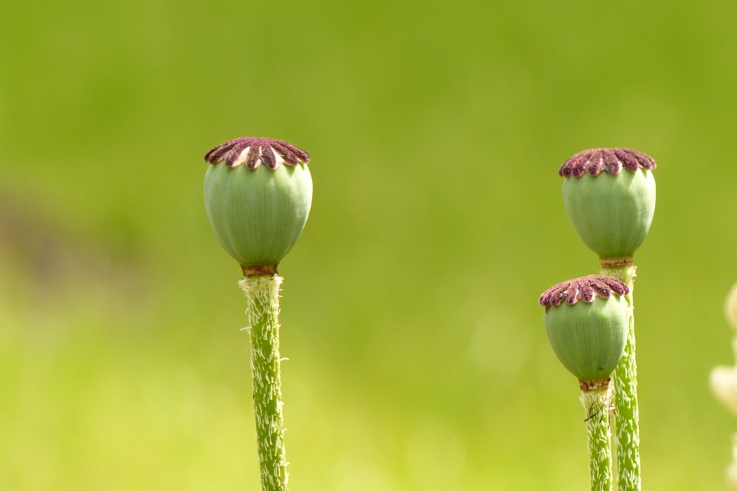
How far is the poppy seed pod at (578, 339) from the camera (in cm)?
121.4
